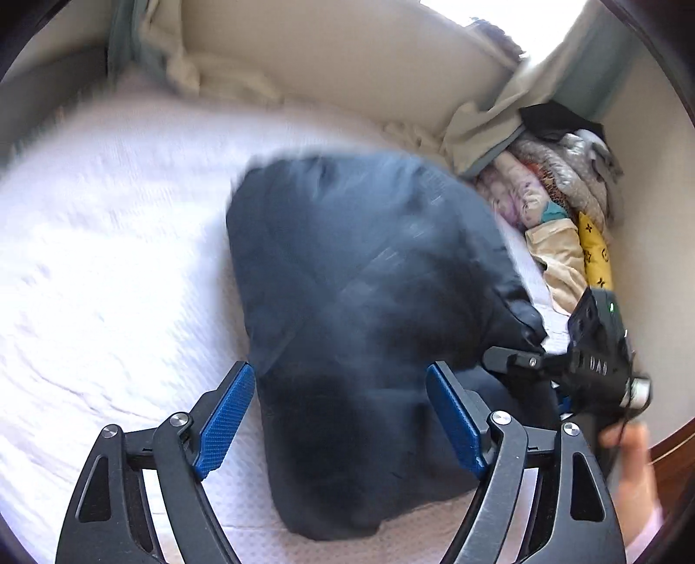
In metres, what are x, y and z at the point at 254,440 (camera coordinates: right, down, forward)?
(-0.068, 0.117, 0.185)

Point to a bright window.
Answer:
[521,17]

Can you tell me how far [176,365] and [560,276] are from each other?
0.802 m

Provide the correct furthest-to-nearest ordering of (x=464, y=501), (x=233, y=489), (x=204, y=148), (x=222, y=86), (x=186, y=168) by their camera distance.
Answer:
(x=222, y=86) > (x=204, y=148) > (x=186, y=168) > (x=464, y=501) > (x=233, y=489)

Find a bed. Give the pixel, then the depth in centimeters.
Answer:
(108, 269), 21.5 centimeters

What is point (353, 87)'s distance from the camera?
2.240 feet

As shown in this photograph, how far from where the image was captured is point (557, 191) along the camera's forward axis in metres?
0.568

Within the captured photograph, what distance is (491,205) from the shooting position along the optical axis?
729mm

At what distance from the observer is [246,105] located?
550 mm

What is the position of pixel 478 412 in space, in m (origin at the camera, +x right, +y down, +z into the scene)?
(0.048, 0.040, 0.076)

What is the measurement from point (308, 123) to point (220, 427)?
2.387ft

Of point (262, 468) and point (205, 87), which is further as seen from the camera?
point (205, 87)

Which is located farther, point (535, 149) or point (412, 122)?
point (412, 122)

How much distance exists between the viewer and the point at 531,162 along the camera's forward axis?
0.635m

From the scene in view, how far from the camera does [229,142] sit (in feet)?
1.424

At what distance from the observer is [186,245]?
274 mm

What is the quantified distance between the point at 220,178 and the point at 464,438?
1.434 feet

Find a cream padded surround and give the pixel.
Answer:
(329, 57)

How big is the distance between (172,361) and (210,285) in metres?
0.093

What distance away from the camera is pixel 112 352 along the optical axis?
17.3cm
